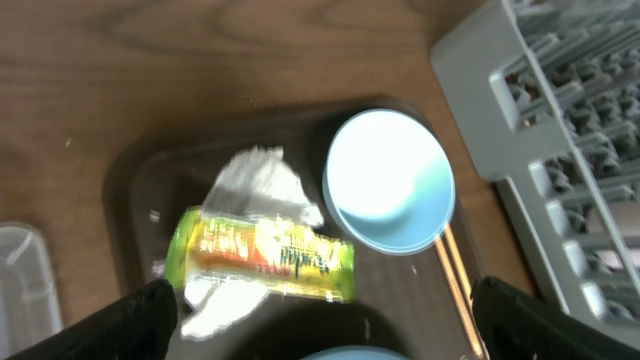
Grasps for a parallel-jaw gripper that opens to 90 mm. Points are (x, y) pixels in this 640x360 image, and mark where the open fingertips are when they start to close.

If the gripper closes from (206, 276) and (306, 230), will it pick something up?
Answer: No

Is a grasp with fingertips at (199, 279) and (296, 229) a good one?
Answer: No

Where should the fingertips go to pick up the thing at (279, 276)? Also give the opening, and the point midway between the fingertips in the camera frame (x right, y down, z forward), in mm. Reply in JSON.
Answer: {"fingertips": [[258, 302], [271, 208]], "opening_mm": 73, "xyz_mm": [-46, 58, 257]}

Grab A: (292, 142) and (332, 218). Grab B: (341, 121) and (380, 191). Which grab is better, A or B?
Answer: B

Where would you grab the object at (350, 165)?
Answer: [[344, 117], [382, 194]]

